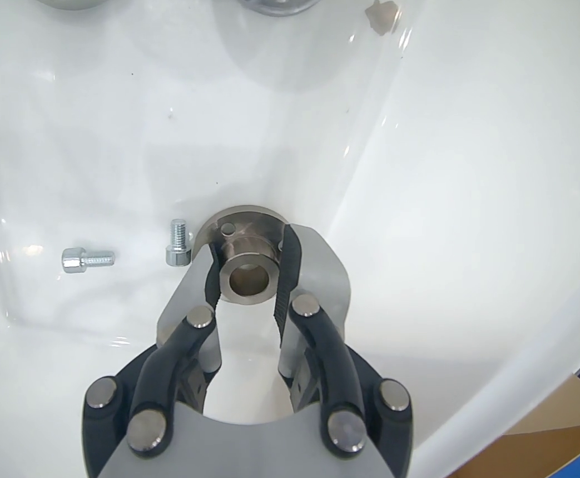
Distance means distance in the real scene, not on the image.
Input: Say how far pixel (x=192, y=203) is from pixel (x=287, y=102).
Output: Pixel (x=192, y=203) and pixel (x=287, y=102) sit about 6.4 centimetres from each other.
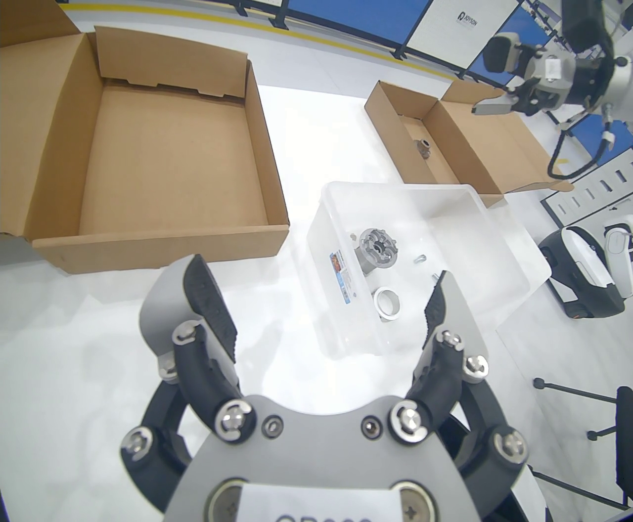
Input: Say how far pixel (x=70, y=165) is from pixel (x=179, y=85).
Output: Pixel (x=70, y=165) and pixel (x=179, y=85) sit about 20.8 centimetres from each other.
